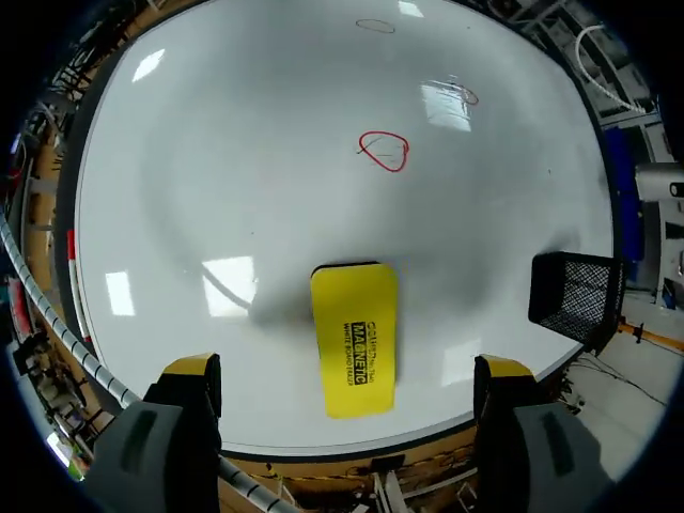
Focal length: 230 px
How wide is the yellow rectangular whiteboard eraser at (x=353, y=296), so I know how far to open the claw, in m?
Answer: 0.047 meters
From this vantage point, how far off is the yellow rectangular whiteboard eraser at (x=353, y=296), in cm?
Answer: 12.9 centimeters
